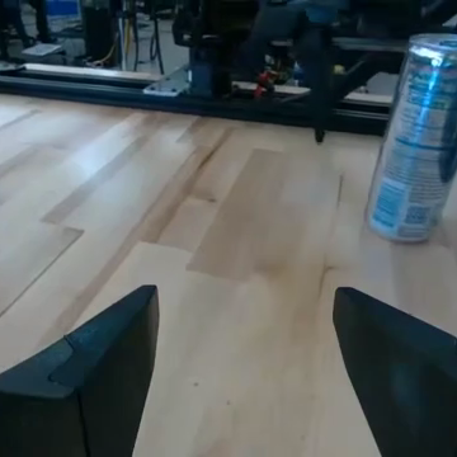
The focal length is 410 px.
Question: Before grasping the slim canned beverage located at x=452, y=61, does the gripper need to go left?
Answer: No

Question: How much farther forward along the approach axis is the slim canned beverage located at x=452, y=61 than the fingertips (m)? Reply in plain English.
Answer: Projected onto the approach axis, the distance from the fingertips to the slim canned beverage located at x=452, y=61 comes to 0.16 m.

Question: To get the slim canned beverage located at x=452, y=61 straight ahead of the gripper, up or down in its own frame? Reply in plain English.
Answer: To aim directly at the slim canned beverage located at x=452, y=61, the end effector must shift, in its own frame, up.

